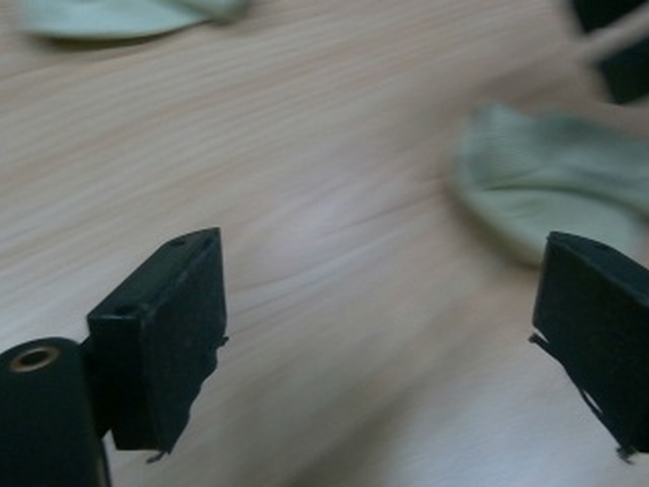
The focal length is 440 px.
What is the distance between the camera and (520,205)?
0.172 metres

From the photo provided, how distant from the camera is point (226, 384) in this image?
0.122 metres

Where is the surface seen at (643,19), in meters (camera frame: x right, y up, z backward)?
(0.229, 0.161, -0.305)

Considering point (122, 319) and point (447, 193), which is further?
point (447, 193)

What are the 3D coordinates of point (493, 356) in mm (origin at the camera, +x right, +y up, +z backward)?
(55, -36, -140)

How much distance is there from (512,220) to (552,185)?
3.1cm

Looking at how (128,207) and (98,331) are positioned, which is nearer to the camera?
(98,331)

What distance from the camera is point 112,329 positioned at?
64 mm

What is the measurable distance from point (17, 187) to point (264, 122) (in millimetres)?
88

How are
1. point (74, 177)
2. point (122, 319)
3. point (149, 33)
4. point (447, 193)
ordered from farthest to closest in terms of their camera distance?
point (149, 33) > point (447, 193) > point (74, 177) > point (122, 319)

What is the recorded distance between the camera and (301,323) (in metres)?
0.135

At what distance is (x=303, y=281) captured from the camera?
0.471 ft

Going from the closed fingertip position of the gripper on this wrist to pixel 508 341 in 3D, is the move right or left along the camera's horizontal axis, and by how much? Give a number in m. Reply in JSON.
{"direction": "right", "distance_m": 0.047}

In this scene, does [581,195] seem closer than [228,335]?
No

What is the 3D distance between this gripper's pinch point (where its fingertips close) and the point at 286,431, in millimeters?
49

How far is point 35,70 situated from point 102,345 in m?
0.159

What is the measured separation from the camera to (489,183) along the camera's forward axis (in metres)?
0.177

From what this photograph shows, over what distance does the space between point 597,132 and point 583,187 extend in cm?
4.3

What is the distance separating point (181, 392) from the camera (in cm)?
7.6

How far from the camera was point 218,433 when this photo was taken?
11.5 cm

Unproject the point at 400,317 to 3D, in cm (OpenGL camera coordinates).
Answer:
(2.5, -2.4, -14.2)

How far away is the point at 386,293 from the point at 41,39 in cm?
17.4

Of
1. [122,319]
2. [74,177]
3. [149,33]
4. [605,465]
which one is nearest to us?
[122,319]

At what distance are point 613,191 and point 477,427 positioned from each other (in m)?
0.128

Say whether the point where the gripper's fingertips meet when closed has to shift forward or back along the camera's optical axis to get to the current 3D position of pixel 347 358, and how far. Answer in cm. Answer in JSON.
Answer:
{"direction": "forward", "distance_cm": 1.9}

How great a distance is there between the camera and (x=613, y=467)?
0.126m

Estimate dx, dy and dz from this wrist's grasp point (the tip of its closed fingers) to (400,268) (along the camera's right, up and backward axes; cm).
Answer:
(1.3, -0.1, -3.9)
